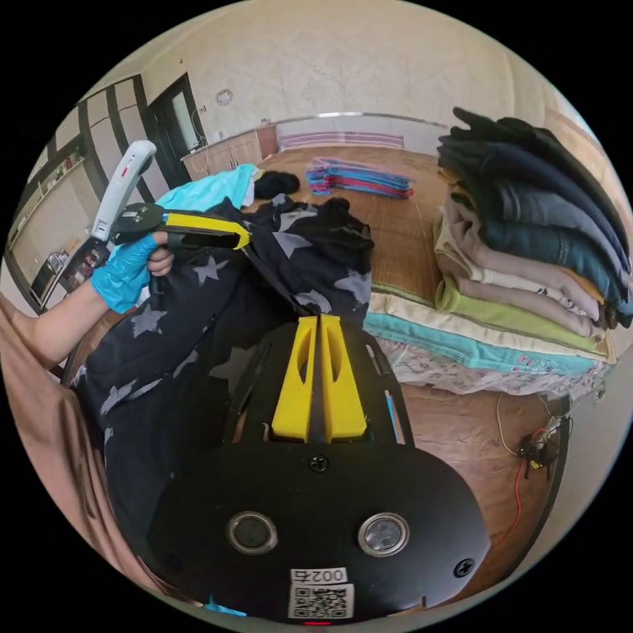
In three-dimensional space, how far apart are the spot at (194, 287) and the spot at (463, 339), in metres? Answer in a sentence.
The distance is about 0.499 m.
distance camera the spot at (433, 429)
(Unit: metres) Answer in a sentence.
It's about 0.594 m away.
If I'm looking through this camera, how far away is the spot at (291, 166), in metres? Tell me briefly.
0.904 m, roughly.
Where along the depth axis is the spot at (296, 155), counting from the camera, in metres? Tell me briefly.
Looks like 1.147 m.
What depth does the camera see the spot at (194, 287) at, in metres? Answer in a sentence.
The camera is 0.307 m from the spot at (194, 287).
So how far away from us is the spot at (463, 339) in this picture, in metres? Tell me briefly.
Looks like 0.251 m.
